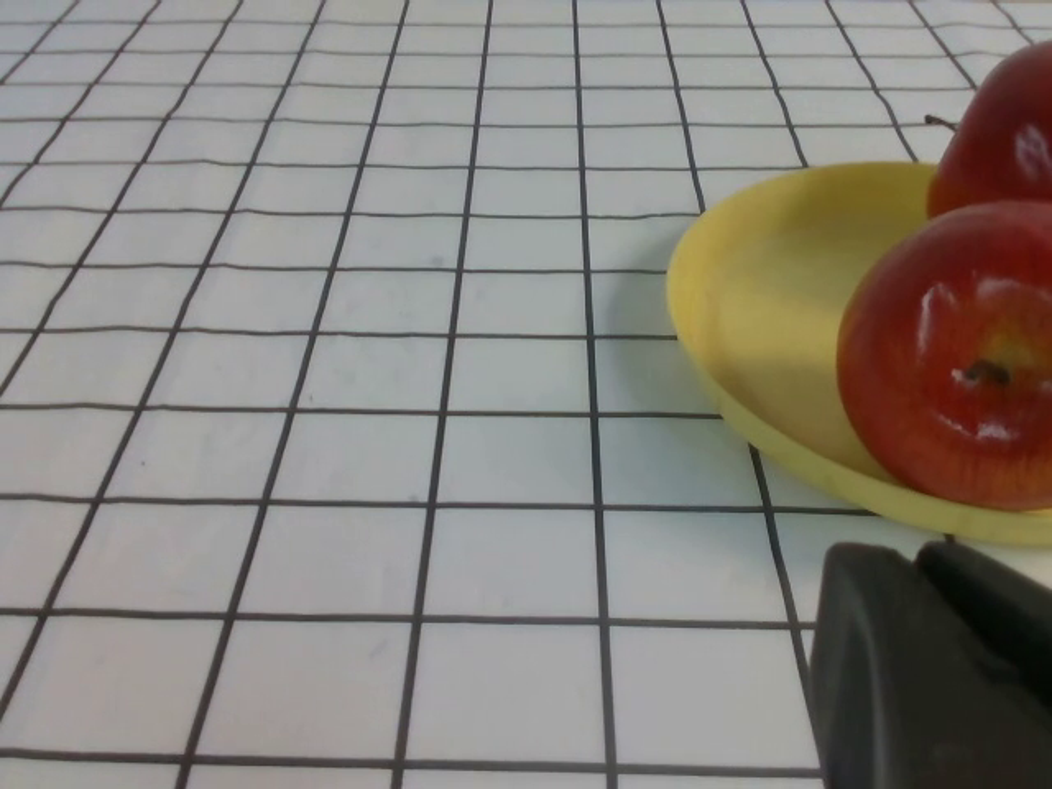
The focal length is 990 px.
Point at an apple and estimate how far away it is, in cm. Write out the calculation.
Location: (944, 341)
Edges: (944, 214), (944, 498)
Size in pixels = 498 - 214 = 284 px
Actual size ≈ 7.4 cm
Distance = focal length · actual size / size in pixels = 990 · 7.4 / 284 = 25.8 cm
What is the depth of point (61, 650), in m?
0.256
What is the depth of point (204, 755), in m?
0.233
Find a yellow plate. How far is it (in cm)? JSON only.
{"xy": [765, 272], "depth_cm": 37.0}
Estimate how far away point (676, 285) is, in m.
0.340
